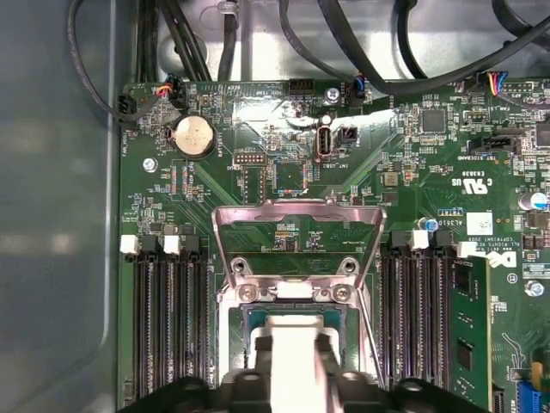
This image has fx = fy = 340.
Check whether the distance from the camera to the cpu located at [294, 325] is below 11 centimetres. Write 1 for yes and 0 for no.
0
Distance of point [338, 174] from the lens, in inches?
6.9 inches.
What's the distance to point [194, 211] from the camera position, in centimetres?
17.6 centimetres.
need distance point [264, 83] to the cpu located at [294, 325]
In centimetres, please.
12.4 centimetres.
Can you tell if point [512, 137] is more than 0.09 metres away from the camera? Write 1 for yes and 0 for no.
1
